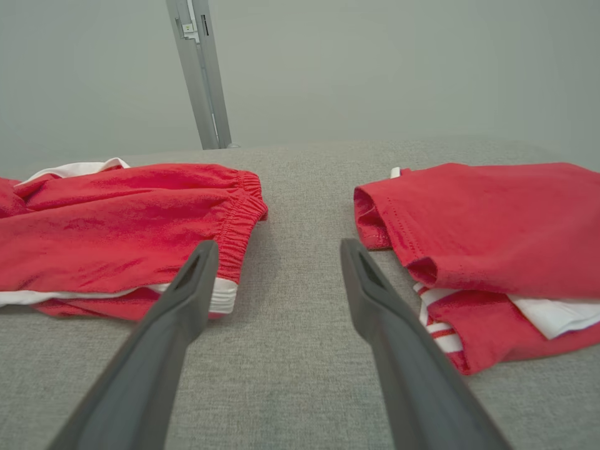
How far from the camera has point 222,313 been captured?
0.606ft

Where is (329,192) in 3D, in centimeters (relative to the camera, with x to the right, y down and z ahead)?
(2.7, -3.0, 29.6)

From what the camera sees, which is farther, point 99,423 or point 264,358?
point 264,358

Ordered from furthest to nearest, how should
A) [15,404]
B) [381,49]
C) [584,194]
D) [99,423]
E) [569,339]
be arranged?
[381,49], [584,194], [569,339], [15,404], [99,423]

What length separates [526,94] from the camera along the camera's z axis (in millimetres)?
610

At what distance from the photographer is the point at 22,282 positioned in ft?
0.603

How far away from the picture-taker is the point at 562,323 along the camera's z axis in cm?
16.8

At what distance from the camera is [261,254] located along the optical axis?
0.229 metres

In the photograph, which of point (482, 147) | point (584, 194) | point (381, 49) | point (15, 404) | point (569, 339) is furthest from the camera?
point (381, 49)

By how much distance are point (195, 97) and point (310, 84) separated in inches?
9.42

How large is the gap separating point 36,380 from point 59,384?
0.66 inches

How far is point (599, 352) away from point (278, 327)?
17.9 centimetres

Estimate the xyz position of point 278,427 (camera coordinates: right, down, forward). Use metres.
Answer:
(-0.011, 0.099, 0.148)

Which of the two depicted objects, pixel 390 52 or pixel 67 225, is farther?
pixel 390 52

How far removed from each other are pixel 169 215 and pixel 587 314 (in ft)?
0.848

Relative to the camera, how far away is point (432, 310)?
18.8cm

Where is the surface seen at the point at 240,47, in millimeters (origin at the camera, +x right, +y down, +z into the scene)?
(-112, -338, 572)

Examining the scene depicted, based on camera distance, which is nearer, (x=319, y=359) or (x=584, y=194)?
(x=319, y=359)

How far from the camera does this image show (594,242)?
20.1 cm

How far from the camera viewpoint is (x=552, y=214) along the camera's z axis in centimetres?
22.3

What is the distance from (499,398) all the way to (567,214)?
0.137 metres

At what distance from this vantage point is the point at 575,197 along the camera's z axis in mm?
235

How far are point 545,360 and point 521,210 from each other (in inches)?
3.99
